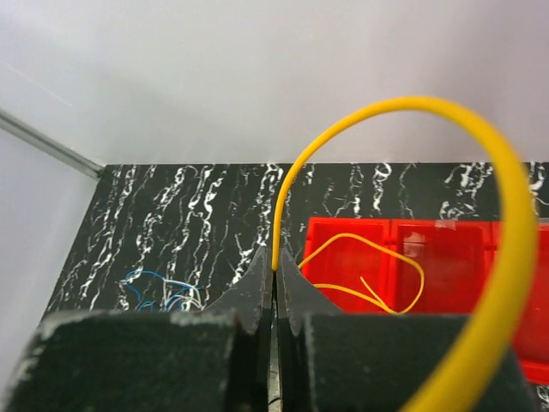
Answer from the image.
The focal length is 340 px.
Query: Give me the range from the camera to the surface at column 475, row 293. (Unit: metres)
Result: Depth: 0.457 m.
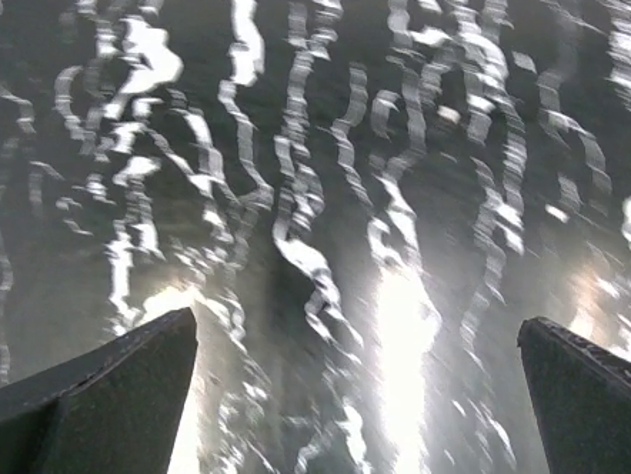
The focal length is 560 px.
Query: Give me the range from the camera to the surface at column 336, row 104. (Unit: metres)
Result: Depth: 0.328 m.
